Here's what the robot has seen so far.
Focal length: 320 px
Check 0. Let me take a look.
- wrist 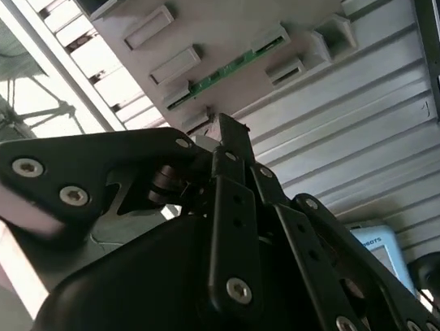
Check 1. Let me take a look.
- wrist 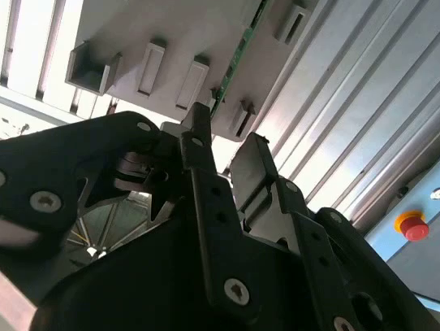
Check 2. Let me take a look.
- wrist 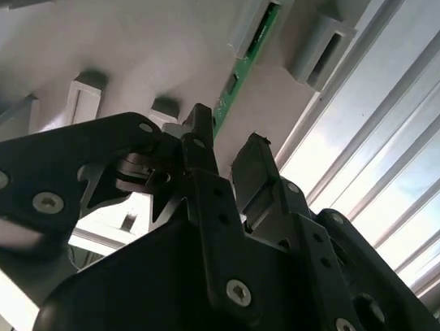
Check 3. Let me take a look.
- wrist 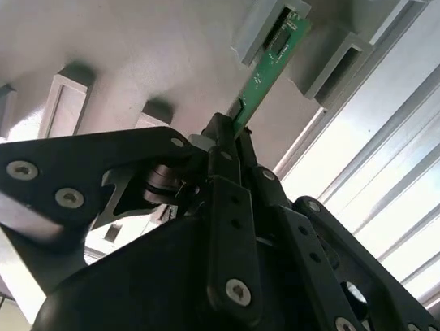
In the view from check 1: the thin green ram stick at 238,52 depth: 32 cm
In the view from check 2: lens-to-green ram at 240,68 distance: 18 cm
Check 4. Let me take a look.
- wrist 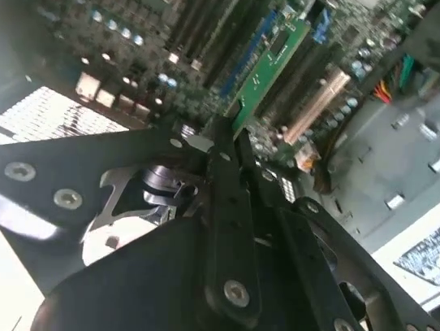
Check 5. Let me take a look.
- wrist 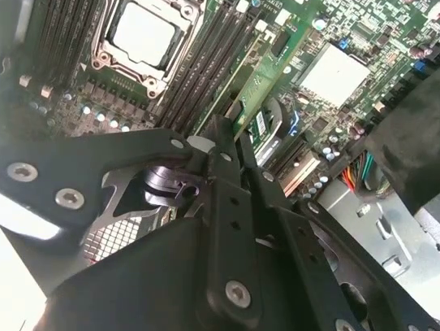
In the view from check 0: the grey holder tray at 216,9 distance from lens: 31 cm
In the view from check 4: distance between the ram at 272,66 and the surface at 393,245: 16 cm
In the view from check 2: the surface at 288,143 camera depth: 22 cm
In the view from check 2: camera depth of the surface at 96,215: 26 cm
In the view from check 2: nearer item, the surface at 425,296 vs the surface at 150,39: the surface at 150,39
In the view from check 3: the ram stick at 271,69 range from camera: 15 cm
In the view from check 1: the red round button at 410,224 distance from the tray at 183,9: 35 cm
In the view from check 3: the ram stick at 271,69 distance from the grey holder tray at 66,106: 11 cm
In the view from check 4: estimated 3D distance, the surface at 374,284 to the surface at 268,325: 5 cm
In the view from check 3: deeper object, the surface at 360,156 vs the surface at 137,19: the surface at 360,156
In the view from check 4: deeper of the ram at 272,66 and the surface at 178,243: the ram at 272,66
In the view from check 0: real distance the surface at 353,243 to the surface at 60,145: 10 cm
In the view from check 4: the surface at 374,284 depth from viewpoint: 10 cm
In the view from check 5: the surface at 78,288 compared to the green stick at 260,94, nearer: the surface at 78,288
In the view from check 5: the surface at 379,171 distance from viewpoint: 30 cm
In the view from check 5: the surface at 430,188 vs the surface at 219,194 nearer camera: the surface at 219,194
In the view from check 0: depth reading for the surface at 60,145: 9 cm
